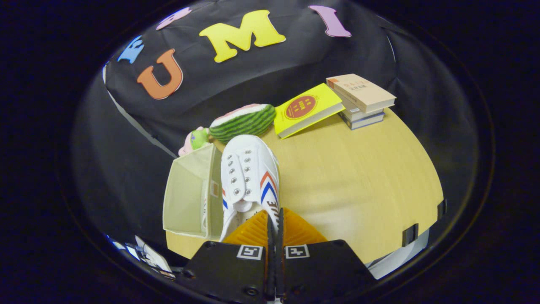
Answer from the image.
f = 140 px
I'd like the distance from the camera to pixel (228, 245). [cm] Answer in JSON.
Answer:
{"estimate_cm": 6.5}
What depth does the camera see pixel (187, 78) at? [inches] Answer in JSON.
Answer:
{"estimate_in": 15.9}
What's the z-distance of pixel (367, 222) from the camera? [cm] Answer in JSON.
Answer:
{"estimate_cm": 16.0}
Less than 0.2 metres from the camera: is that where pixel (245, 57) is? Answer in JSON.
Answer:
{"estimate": false}
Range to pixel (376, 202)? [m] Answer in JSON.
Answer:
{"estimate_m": 0.176}
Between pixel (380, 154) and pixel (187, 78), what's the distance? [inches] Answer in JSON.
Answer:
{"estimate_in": 29.1}
